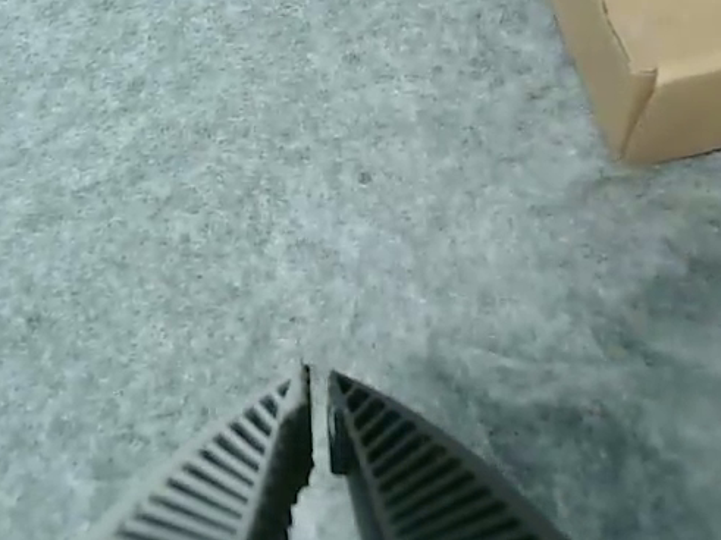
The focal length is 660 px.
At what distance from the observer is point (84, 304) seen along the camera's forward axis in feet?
0.675

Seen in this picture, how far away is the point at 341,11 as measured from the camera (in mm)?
234

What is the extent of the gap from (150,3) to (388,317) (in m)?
0.162

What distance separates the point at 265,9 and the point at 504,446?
174 mm

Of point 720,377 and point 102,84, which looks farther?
point 102,84

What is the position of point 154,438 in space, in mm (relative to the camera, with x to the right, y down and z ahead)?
(-56, 46, 183)

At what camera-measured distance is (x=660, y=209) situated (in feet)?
0.598

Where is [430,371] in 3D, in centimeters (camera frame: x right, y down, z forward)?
(1.9, 2.7, 17.7)

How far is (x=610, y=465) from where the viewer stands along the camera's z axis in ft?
0.520

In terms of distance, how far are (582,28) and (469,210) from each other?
0.063 m

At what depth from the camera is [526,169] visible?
0.196 metres

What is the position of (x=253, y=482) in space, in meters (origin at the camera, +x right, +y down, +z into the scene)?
(-0.015, 0.030, 0.095)

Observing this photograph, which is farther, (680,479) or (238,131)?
(238,131)

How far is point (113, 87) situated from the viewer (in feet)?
0.794

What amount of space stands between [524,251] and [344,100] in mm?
80

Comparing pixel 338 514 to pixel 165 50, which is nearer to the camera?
pixel 338 514

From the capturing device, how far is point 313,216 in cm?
20.4

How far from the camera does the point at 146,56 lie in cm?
24.6

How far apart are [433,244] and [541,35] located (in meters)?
0.082

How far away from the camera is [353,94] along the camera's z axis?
22.0cm

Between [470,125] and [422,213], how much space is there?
0.111 feet
